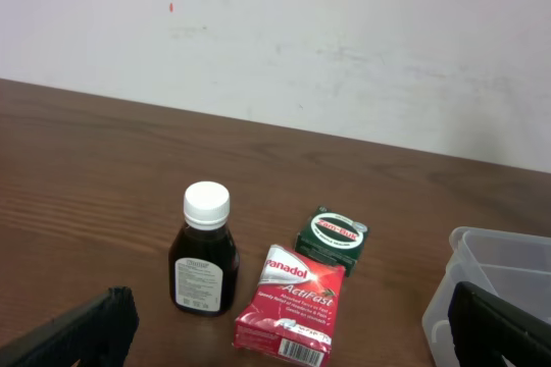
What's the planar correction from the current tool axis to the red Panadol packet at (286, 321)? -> The gripper should go 1 mm right and 120 mm down.
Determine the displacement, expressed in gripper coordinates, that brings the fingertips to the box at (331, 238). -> Measured from the fingertips in the gripper's own frame, the box at (331, 238) lies 46 mm right, 122 mm down and 204 mm forward.
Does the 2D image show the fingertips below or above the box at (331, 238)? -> In the 2D image, the fingertips are below the box at (331, 238).
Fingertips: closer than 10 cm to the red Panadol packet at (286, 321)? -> No
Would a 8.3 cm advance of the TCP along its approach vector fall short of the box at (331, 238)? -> Yes
